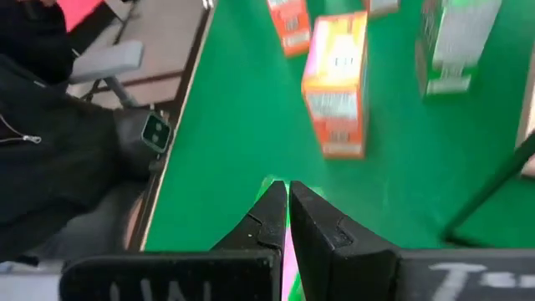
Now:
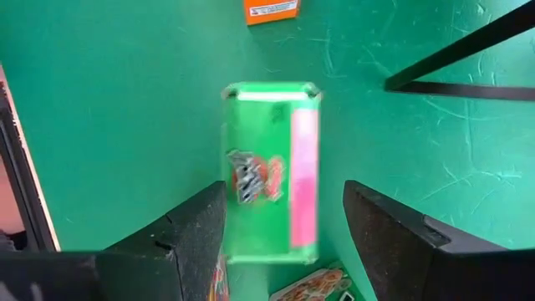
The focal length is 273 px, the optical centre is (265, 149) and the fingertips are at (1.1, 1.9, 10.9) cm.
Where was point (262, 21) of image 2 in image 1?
[335, 157]
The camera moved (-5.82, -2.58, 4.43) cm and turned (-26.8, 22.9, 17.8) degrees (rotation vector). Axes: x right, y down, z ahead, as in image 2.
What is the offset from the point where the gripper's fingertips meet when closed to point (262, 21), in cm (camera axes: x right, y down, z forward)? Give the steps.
Match in image 1: (335, 157)
Lens distortion: small
With the camera's turn undone = (335, 157) rotated by (26.8, -22.9, -17.8) degrees = (203, 16)
Parallax in x = 203 - 262 = -59 px
Pixels from centre = 203 - 265 = -62 px
Depth = (focal length · move right - pixels from centre · move ahead) / parallax = (273 · (-5.82) - (-62) · 4.43) / (-59) = (-1588.86 - (-274.66)) / (-59) = -1314.2 / (-59) = 22.3 cm
Right of the camera = (x - centre x) · depth / focal length = (262 - 265) · 22.3 / 273 = -0.2 cm
Down from the camera = (y - centre y) · depth / focal length = (21 - 149) · 22.3 / 273 = -10.5 cm
Offset = (right, down, depth) - fingertips = (-0.2, -10.5, 22.3) - (1.1, 1.9, 10.9) = (-1.3, -12.4, 11.4) cm
Between the fingers? no
